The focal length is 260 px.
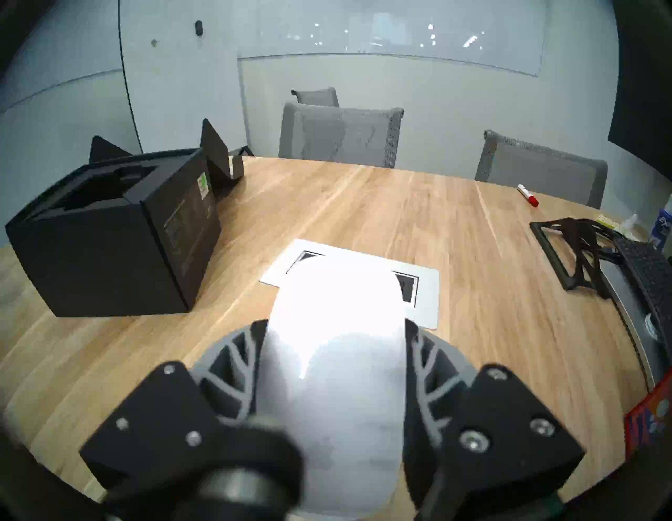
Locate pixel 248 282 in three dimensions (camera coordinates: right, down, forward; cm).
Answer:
(-11.9, 4.1, 35.9)

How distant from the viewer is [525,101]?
173.9 centimetres

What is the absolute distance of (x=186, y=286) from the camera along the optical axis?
0.300 metres

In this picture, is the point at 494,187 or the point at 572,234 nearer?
the point at 572,234

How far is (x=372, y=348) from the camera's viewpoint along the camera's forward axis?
93 mm

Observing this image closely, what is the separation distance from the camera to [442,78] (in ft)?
6.255

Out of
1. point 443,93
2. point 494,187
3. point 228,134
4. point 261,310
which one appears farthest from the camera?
point 228,134

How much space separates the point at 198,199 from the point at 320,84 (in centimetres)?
245.5

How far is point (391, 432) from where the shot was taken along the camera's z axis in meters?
0.082

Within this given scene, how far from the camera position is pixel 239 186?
66.4 cm

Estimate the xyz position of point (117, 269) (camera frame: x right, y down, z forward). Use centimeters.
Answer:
(-24.2, 1.8, 25.6)

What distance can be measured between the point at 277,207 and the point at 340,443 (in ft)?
1.730

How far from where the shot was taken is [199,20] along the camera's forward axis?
1673 mm

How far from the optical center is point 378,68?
2043 mm

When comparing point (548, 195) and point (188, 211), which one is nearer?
point (188, 211)

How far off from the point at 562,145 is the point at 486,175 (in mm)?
1864

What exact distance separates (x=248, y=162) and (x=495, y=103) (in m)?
2.116

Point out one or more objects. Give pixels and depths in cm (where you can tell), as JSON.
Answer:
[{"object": "tissue box", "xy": [651, 419]}, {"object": "mouse", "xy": [339, 363], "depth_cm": 8.9}]
